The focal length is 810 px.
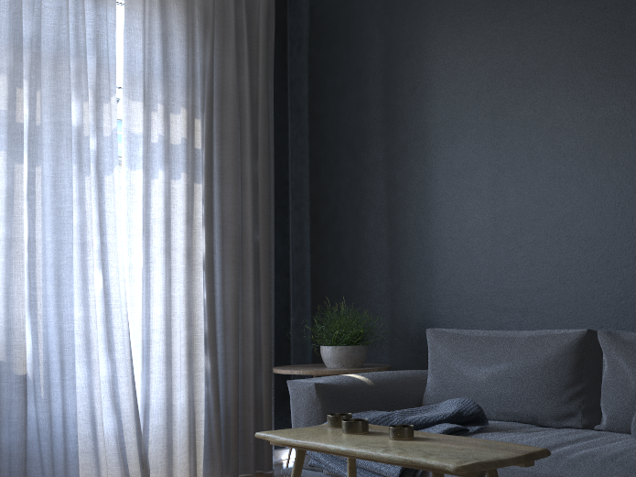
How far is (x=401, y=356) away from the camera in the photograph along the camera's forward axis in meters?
4.22

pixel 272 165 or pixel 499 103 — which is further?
pixel 272 165

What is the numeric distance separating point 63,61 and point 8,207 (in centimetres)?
75

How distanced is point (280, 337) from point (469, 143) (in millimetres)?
1730

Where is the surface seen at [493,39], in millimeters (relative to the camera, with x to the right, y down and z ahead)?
(839, -948, 3860)

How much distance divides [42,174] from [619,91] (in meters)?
2.61

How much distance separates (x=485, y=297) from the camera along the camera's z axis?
12.5 ft

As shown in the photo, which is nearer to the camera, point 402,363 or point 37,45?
point 37,45

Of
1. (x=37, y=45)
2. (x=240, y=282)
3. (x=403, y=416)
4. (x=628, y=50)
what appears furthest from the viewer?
(x=240, y=282)

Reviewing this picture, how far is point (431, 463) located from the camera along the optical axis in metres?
1.70

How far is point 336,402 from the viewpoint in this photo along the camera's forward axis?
338 centimetres

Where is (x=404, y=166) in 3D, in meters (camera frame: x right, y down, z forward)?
(0.46, -0.38, 4.27)

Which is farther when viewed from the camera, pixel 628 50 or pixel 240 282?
pixel 240 282

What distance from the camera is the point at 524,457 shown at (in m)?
1.73

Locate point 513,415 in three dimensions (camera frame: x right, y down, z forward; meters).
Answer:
(0.78, 0.70, 3.18)

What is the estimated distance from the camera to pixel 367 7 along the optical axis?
180 inches

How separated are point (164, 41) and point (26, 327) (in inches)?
64.4

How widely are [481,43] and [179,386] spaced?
7.53 ft

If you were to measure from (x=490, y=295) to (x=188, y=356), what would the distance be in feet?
5.31

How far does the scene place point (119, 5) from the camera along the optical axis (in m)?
4.67

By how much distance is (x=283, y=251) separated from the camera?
497 cm

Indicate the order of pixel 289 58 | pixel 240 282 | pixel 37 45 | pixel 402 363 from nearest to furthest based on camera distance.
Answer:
pixel 37 45
pixel 402 363
pixel 240 282
pixel 289 58

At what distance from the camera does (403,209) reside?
4271 mm
